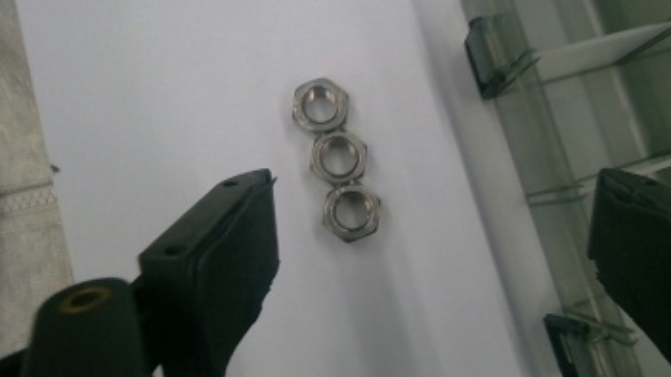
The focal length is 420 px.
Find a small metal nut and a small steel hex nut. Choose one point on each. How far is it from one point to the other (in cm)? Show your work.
Small metal nut: at (320, 88), depth: about 16.4 cm
Small steel hex nut: at (341, 140), depth: about 16.4 cm
Difference across the image: about 2.2 cm
Depth difference = 16.4 - 16.4 = 0.0 cm
Total distance = sqrt(difference across the image^2 + depth difference^2) = sqrt(2.2^2 + 0.0^2) = 2.2 cm
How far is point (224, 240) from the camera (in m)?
0.071
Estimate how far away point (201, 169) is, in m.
0.162
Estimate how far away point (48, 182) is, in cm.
18.0
